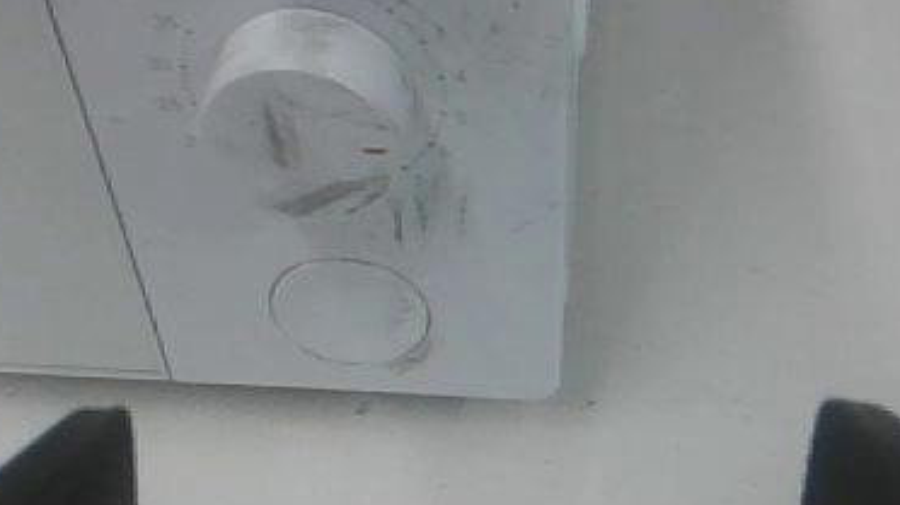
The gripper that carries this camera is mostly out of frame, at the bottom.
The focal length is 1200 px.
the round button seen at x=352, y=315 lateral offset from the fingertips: 2.2 cm left.
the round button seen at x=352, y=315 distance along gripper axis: 13.8 cm.
